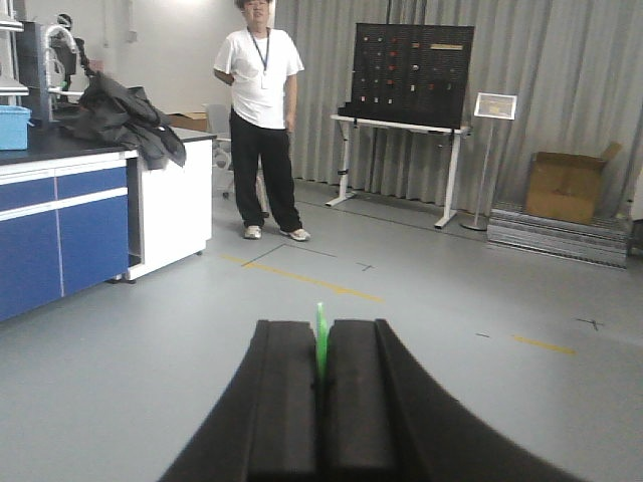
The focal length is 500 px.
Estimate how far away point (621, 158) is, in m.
3.968
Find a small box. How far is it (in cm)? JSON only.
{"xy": [14, 117], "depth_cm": 192.7}
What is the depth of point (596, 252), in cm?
351.5
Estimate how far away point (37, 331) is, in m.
2.071
